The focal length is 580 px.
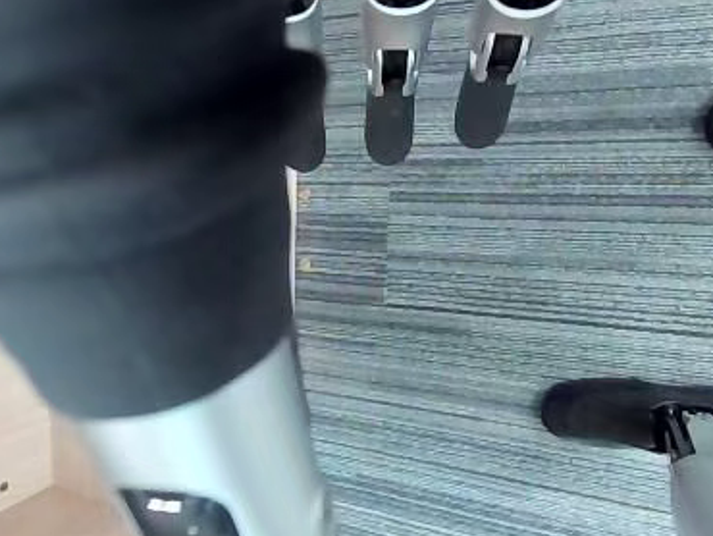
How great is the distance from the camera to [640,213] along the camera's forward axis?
22.06 inches

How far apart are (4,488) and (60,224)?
0.86 m

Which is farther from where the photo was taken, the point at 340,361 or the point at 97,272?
the point at 340,361

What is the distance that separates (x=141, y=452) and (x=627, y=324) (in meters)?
0.59

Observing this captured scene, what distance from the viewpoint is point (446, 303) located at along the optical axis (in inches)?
25.15

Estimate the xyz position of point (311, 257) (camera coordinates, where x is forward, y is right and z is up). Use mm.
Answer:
(696, -55, 12)

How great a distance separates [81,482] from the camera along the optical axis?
0.77m

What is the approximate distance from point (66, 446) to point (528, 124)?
2.332 feet

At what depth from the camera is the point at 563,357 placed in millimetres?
598

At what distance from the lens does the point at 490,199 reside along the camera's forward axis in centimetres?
61.1

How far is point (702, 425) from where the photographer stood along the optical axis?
478 millimetres

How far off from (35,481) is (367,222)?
0.57 meters

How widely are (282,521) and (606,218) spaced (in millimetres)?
571

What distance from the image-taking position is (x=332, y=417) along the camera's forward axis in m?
0.70

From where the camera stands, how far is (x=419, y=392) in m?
0.66

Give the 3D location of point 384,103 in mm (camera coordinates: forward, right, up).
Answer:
(160, 7, 44)

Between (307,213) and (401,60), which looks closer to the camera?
(401,60)

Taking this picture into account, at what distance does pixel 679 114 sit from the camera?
541 millimetres

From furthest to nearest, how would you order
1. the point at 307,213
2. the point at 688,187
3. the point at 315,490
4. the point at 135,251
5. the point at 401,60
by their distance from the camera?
the point at 307,213 > the point at 688,187 > the point at 401,60 > the point at 315,490 > the point at 135,251

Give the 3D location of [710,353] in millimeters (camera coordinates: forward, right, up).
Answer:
(550, 321, -79)

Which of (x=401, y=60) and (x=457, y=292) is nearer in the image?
(x=401, y=60)

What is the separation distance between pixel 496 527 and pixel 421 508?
3.35 inches

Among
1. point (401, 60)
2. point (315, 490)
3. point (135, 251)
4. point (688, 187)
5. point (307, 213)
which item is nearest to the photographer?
point (135, 251)
